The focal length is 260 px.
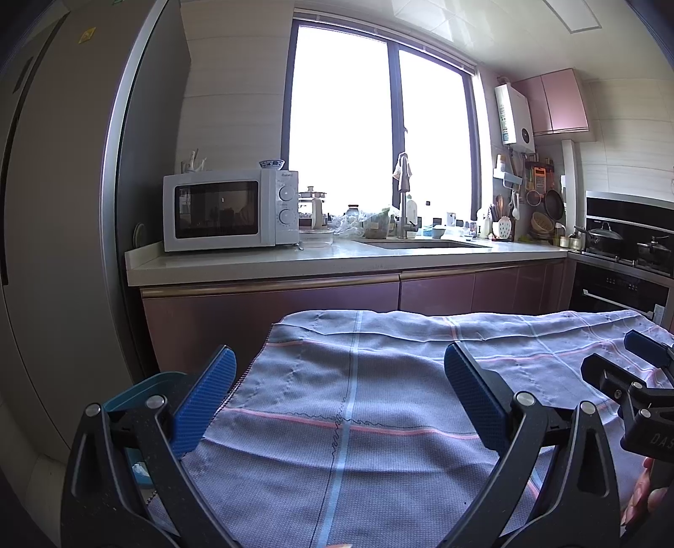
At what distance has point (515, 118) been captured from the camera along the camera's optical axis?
1397 mm

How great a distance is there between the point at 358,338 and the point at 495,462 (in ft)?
0.89

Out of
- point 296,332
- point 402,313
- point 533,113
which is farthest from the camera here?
point 533,113

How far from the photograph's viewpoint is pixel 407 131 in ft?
4.76

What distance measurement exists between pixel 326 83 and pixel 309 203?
81.4 centimetres

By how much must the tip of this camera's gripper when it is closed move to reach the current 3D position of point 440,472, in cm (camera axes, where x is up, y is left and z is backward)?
(-13.0, -8.3, -2.4)

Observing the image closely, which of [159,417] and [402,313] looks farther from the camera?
[402,313]

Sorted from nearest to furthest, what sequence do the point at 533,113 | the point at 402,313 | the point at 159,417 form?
the point at 159,417
the point at 402,313
the point at 533,113

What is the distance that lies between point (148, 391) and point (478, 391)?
455mm

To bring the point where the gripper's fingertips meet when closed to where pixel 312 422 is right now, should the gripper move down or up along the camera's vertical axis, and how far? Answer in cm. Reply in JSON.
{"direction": "down", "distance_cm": 10.7}

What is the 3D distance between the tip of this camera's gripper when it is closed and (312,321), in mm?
335

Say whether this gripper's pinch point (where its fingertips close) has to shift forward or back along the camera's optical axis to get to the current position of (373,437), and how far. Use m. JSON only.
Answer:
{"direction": "forward", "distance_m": 0.070}

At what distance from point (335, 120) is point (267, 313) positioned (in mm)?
1172

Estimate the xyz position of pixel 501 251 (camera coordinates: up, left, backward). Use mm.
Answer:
(86, -670, -928)

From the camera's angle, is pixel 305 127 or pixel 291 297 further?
pixel 305 127

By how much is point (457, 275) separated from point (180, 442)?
35.85 inches

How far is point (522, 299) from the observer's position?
105.7 cm

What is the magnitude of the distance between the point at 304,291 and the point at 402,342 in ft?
1.12

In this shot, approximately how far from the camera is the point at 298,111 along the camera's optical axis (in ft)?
3.98

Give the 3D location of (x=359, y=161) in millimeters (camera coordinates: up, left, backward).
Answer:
(629, -109, -1379)

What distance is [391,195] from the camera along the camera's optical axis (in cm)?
148.2

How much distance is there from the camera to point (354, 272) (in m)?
0.70

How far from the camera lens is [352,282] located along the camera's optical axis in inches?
27.77

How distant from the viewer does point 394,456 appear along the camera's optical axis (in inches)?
7.13

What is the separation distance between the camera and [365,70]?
126.4 cm

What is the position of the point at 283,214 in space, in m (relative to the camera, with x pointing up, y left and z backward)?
(0.189, 0.184, -0.815)

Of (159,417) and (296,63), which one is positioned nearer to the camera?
(159,417)
